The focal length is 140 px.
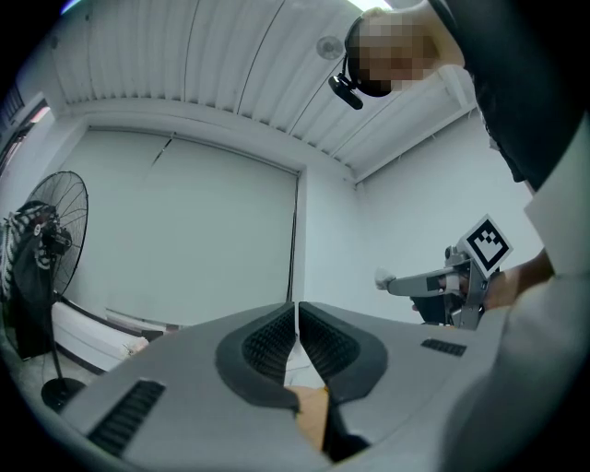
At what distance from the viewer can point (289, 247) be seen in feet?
5.008

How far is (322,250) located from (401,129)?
74.92 inches

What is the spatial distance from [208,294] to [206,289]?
0.174 ft

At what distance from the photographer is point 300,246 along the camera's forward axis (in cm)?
146.4

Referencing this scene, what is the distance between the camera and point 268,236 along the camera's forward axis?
144.1cm

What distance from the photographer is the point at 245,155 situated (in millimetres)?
1540

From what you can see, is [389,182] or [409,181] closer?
[409,181]

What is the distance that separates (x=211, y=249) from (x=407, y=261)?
2.050 m

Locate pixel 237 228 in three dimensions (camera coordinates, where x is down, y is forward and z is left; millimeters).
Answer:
(-60, 1298, 558)

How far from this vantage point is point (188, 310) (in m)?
0.899

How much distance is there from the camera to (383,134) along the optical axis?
4.672ft

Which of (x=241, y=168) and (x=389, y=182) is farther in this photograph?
(x=389, y=182)

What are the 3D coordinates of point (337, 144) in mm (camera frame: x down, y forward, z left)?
(-1260, 1697, -604)

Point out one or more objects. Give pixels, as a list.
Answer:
- white bag (383,279)

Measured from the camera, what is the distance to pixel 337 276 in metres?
1.450

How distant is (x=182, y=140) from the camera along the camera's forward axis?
1.180 m

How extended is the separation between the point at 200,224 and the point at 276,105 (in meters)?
1.531

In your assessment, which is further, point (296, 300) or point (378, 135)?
point (378, 135)
